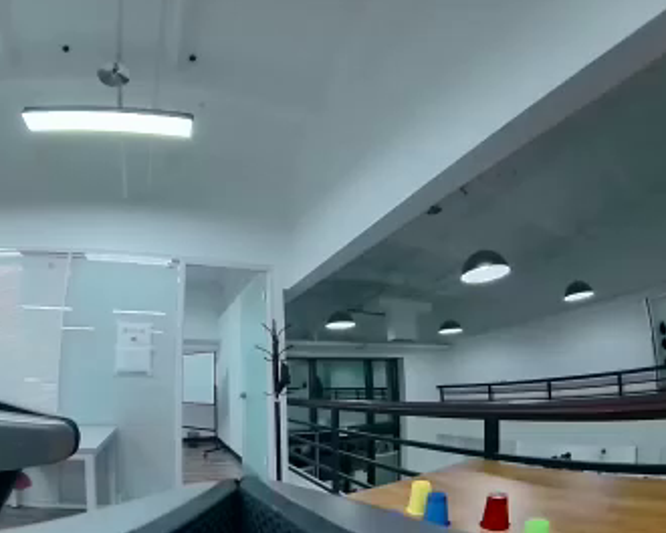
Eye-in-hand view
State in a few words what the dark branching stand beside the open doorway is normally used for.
Hanging coats and hats.
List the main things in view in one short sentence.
There are four colored cups on a wooden surface, black railings, a coat stand, a white table, glass partitions, an open doorway, a long ceiling light and several dome-shaped hanging lamps.
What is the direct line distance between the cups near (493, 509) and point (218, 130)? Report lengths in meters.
3.32
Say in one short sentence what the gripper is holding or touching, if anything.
The gripper does not appear to be holding or touching anything.
